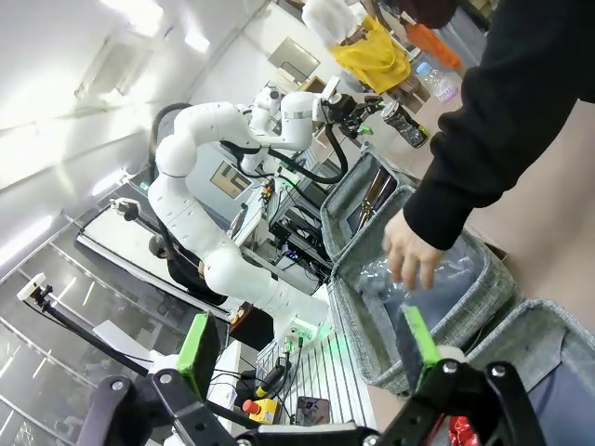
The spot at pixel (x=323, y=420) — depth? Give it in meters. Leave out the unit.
0.62
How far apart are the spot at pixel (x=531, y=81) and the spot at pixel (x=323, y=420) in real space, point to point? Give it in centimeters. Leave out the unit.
68
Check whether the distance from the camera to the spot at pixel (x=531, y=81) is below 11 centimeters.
Nope.
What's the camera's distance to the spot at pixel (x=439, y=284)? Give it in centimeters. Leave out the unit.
49
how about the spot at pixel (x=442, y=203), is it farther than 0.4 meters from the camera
Nope.
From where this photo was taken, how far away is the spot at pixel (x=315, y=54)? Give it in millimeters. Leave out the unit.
5095
